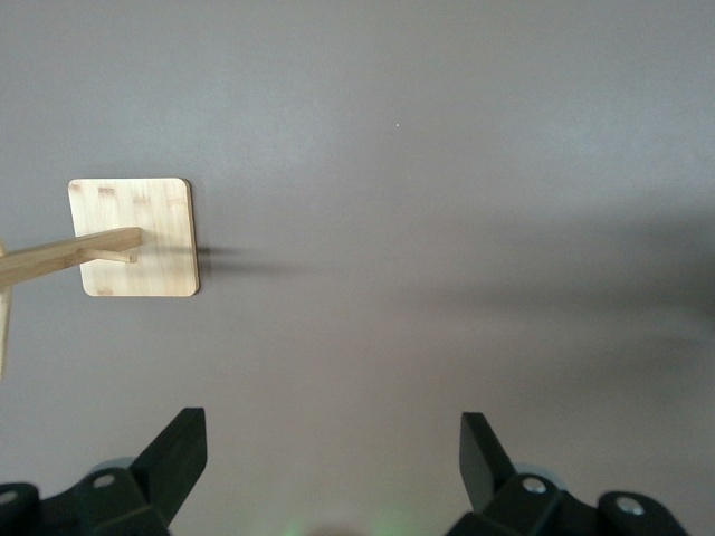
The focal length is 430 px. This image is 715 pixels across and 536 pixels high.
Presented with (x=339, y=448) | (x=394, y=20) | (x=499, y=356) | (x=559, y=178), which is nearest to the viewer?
(x=394, y=20)

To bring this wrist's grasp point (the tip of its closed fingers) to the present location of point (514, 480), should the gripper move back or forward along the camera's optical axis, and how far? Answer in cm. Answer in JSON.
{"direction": "back", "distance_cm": 5.7}

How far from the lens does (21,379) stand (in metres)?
0.643

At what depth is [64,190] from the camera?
22.74 inches

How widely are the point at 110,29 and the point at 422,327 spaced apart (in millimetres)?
553

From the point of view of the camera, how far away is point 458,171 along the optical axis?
1.826 ft

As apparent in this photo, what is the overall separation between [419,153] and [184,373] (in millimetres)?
456

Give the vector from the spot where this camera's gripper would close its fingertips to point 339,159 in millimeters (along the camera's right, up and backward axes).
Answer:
(-18, 209, -394)

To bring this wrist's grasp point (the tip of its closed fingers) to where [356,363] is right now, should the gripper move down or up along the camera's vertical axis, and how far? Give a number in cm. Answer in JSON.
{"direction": "down", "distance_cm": 6.8}

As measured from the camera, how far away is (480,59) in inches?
20.71

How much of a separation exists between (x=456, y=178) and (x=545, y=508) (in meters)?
0.501

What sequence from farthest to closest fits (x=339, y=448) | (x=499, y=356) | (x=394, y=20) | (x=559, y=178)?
(x=339, y=448)
(x=499, y=356)
(x=559, y=178)
(x=394, y=20)

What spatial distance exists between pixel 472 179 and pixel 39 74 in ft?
1.859

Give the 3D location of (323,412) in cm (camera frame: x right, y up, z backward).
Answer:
(-5.6, -20.7, -64.1)

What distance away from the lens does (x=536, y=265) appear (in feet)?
1.907

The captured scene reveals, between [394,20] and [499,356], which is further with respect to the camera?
[499,356]

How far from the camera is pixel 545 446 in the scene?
2.104 feet

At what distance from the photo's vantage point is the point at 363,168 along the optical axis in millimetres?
560

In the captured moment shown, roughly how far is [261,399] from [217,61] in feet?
1.519

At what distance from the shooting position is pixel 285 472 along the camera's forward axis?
2.187 feet

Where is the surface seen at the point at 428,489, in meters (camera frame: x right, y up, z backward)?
(0.104, -0.335, -0.665)

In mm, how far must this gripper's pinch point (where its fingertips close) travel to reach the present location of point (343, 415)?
500

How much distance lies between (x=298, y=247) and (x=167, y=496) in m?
0.473

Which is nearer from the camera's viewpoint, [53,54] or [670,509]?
[53,54]

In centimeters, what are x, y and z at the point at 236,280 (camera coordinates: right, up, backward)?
(-17.3, -1.1, -59.9)

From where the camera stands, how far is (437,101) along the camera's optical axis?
0.538 meters

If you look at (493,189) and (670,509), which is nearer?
(493,189)
